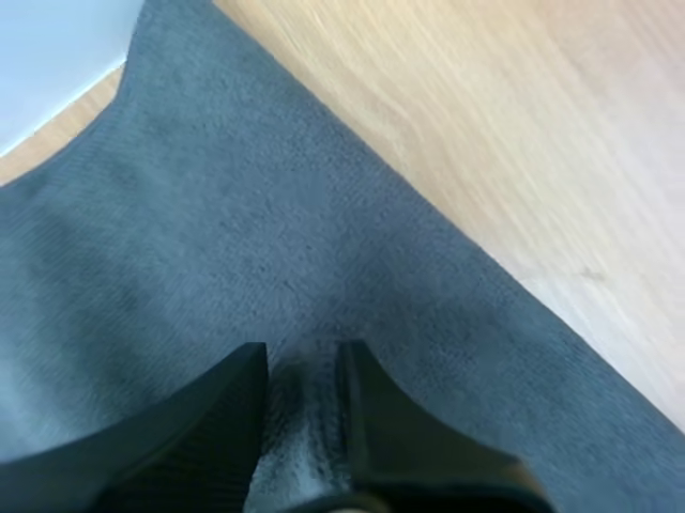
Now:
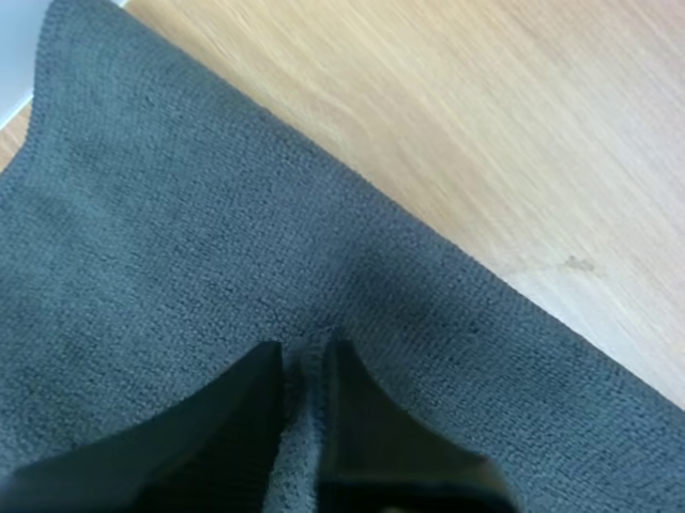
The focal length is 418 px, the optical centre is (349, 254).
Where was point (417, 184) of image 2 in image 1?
[458, 187]
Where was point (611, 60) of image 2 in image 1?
[645, 99]
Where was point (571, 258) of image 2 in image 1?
[585, 269]
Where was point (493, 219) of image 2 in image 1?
[521, 226]
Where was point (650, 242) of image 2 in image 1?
[656, 263]
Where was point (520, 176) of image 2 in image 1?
[550, 192]
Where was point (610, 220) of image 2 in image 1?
[624, 240]
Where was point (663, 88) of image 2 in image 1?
out of view
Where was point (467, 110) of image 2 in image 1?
[510, 127]
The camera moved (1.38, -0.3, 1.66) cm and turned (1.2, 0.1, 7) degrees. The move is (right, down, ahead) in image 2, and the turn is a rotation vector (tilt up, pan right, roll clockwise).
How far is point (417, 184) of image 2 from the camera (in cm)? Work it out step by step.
Same point in image 1: (458, 187)
Lens distortion: small
With the camera's turn undone = (458, 187) rotated by (-1.2, -0.1, -7) degrees = (448, 183)
Parallax in x = 448 − 417 = 31 px
Pixels from centre = 448 − 349 = 99 px
Depth = (focal length × move right − pixels from centre × move ahead) / parallax = (418 × 1.38 − 99 × 1.66) / 31 = (576.84 − 164.34) / 31 = 412.5 / 31 = 13.3 cm
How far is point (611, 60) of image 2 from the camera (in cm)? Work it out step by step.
Same point in image 1: (645, 99)
Lens distortion: small
With the camera's turn undone = (645, 99) rotated by (-1.2, -0.1, -7) degrees = (621, 75)
Parallax in y = 75 − 60 = 15 px
Pixels from centre = 75 − 254 = -179 px
Depth = (focal length × move down − pixels from centre × move ahead) / parallax = (418 × (-0.3) − (-179) × 1.66) / 15 = (-125.4 − (-297.14)) / 15 = 171.74 / 15 = 11.4 cm
